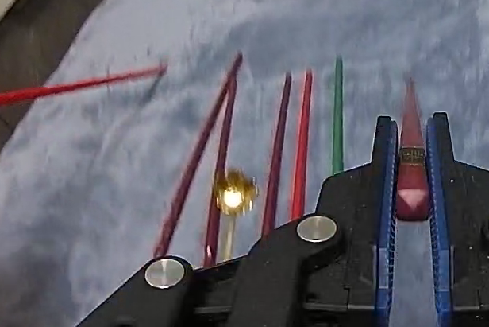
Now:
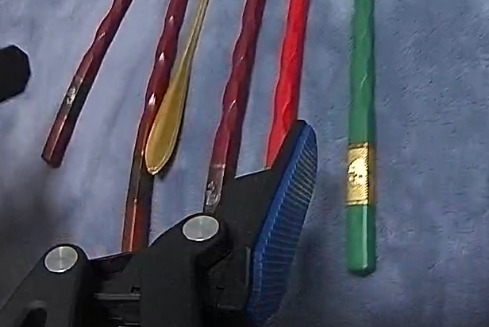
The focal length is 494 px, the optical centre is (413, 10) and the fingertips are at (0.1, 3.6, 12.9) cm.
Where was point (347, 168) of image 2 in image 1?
out of view
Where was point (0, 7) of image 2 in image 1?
[63, 215]
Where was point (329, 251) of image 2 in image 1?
out of view
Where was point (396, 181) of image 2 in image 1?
out of view
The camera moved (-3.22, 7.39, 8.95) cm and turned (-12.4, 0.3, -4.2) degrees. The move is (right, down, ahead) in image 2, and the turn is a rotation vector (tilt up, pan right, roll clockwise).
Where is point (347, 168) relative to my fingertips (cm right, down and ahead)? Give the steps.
Match in image 1: out of view, so can't triangulate
Depth ≈ 14.3 cm
Right of the camera ≈ -2.0 cm
Down from the camera ≈ 4.8 cm
Offset = (right, down, depth) - fingertips = (-2.0, 4.8, 14.3) - (0.1, 3.6, 12.9) = (-2.1, 1.2, 1.4) cm
Between the fingers? maybe
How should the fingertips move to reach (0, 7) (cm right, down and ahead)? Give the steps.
Match in image 1: (63, 215)
Lens distortion: large, but it mostly cancels out here
Without the rotation = (63, 215) rotated by (12.4, -0.3, 4.2) degrees = (70, 75)
Disparity in x = 70 - 0 = 70 px
Pixels from centre = 70 - 413 = -343 px
Depth = (focal length * move right - pixels from centre * move ahead) / disparity = (494 * (-3.22) - (-343) * 8.95) / 70 = (-1590.68 - (-3069.85)) / 70 = 1479.17 / 70 = 21.1 cm
Right of the camera ≈ -24.0 cm
Down from the camera ≈ -0.2 cm
Offset = (right, down, depth) - fingertips = (-24.0, -0.2, 21.1) - (0.1, 3.6, 12.9) = (-24.1, -3.8, 8.2) cm
Between the fingers? no
